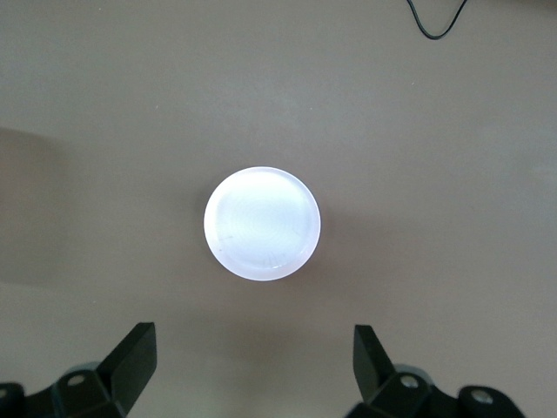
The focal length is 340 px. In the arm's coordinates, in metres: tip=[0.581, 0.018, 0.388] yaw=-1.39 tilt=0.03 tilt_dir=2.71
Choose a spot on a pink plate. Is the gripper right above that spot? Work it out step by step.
Pink plate: at (262, 222)
Where the gripper would land: (276, 214)
Offset right in the image ~ -0.022 m
Offset up in the image ~ -0.014 m
Image right, in the arm's axes = (cos(yaw), sin(yaw)) = (cos(-1.39), sin(-1.39)) = (0.180, -0.984)
Image up, in the arm's axes = (-sin(yaw), cos(yaw)) = (0.984, 0.180)
Move = offset right * image right + offset up * image up = -0.022 * (0.180, -0.984) + (-0.014) * (0.984, 0.180) = (-0.018, 0.019) m
New position = tip + move = (0.581, 0.018) + (-0.018, 0.019) = (0.563, 0.037) m
Length of the move = sqrt((-0.018)**2 + 0.019**2) = 0.026 m
Lined up (within 0.02 m)? 0.026 >= 0.02, so no
